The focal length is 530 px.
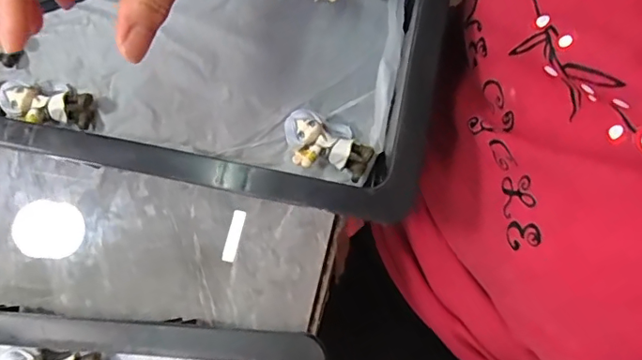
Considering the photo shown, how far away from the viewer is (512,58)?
0.28 m

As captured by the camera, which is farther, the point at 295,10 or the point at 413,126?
the point at 295,10

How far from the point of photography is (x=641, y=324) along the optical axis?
21.7cm

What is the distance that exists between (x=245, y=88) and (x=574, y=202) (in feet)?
0.76

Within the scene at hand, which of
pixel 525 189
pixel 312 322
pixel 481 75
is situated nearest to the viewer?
pixel 525 189

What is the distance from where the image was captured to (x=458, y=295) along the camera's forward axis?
1.344 ft

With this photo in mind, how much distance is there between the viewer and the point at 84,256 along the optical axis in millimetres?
377

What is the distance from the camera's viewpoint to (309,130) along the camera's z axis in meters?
0.35

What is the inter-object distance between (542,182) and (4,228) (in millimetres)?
363

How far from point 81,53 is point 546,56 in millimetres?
318

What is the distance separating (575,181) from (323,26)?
0.707 feet

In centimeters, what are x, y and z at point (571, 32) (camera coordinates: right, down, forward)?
(11.1, -6.6, 23.4)

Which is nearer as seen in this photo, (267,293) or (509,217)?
(509,217)

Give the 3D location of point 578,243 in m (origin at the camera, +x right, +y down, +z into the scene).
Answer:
(0.114, 0.028, 0.233)

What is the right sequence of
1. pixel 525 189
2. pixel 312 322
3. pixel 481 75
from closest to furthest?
1. pixel 525 189
2. pixel 481 75
3. pixel 312 322

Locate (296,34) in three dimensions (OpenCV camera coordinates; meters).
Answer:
(-0.018, -0.105, 0.380)

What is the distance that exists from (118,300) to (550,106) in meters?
0.30

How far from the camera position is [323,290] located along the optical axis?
1.203 feet

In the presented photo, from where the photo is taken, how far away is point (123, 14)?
9.74 inches

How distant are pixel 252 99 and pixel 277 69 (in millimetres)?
28

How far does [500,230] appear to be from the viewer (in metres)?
0.29

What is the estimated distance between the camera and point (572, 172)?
238mm

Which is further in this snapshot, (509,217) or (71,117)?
(71,117)
